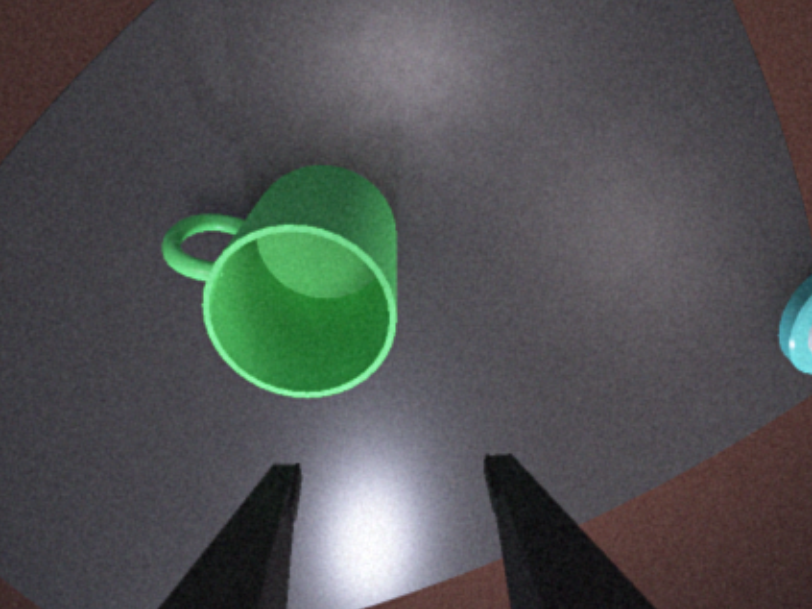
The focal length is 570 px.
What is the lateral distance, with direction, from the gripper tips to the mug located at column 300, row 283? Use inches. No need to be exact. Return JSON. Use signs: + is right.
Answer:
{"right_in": -2}
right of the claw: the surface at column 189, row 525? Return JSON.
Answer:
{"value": false}
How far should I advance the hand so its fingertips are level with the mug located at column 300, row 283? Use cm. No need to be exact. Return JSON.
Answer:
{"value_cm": 22}
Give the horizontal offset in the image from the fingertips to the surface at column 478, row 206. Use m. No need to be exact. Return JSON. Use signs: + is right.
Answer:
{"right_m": 0.06}
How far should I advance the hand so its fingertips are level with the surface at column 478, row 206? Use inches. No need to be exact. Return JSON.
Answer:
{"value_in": 9}
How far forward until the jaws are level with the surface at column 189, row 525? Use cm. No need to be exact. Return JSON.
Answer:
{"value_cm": 24}
